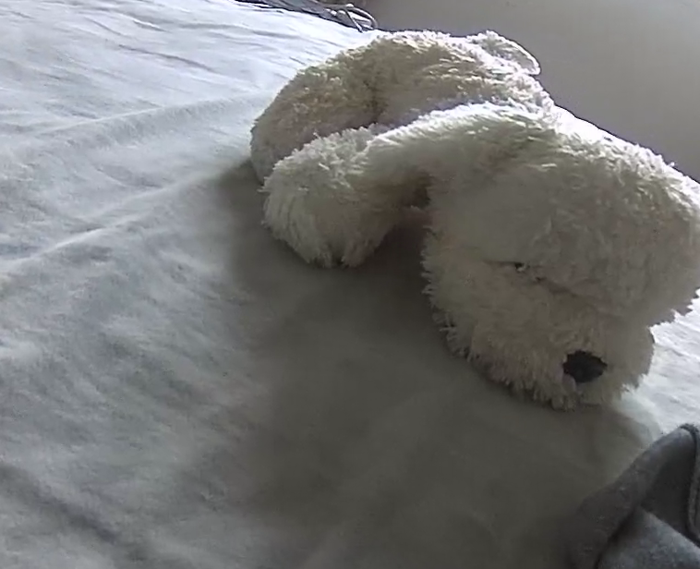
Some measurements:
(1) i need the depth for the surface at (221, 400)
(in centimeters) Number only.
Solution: 21.1
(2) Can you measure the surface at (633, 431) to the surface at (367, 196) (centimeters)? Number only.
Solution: 15.9
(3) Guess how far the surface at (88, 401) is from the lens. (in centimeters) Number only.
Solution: 19.1
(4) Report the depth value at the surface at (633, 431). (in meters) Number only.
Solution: 0.286
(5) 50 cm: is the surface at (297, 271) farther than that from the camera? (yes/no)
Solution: No
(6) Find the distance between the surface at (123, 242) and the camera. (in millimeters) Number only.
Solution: 271
